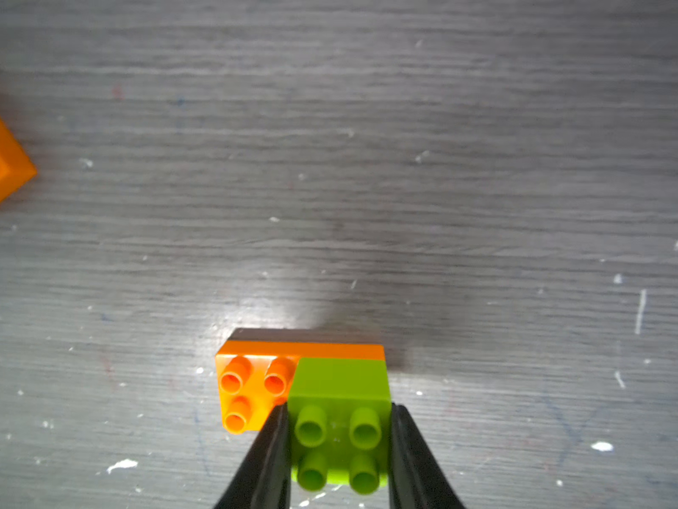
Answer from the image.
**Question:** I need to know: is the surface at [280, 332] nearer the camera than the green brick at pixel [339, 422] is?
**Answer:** no

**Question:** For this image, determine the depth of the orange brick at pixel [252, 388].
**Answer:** 4.2in

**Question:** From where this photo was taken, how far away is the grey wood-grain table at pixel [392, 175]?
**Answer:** 3.8in

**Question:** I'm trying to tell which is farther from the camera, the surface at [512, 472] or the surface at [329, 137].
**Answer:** the surface at [512, 472]

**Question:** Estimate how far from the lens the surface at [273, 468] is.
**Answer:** 2.8in

